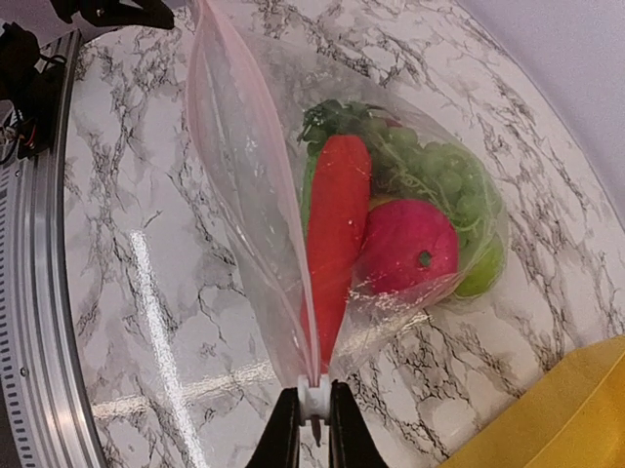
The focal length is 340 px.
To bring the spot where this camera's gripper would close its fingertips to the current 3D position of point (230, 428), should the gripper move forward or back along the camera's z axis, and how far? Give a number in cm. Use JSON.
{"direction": "forward", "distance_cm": 17.1}

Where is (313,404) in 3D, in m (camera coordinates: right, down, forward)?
(0.003, 0.047, 0.084)

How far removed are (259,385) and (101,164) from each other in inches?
12.59

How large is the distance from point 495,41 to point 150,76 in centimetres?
56.9

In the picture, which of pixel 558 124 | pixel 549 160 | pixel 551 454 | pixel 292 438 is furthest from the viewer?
pixel 558 124

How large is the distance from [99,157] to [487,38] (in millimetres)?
636

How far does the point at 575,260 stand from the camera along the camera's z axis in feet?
1.046

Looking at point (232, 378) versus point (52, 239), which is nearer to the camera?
point (232, 378)

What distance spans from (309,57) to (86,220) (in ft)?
1.170

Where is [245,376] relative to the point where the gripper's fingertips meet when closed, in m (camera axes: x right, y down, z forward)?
(-0.054, 0.079, 0.189)

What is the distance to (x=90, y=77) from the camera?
427mm

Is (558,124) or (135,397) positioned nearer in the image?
(135,397)

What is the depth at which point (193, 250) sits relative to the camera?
32.5 centimetres

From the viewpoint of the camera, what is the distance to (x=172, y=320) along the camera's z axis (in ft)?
0.983

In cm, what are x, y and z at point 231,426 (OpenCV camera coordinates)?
(-6.5, 17.6, 26.6)

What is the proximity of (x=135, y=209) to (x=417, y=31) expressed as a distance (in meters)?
0.485

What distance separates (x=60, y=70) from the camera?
0.429 meters

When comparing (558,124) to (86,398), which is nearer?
(86,398)

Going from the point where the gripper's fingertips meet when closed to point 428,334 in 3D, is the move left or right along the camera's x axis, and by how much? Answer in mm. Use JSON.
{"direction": "right", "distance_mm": 116}

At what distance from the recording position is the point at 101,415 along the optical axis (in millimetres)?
261

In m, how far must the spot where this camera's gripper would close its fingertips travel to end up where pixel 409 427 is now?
0.234

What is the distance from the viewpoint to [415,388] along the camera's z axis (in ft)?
0.910

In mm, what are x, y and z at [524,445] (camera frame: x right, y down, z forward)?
(158, 153, 171)

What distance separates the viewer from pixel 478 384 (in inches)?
10.87

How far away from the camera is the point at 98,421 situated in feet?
0.848

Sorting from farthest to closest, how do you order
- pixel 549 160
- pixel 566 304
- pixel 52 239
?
1. pixel 549 160
2. pixel 52 239
3. pixel 566 304

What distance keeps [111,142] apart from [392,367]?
1.362 ft
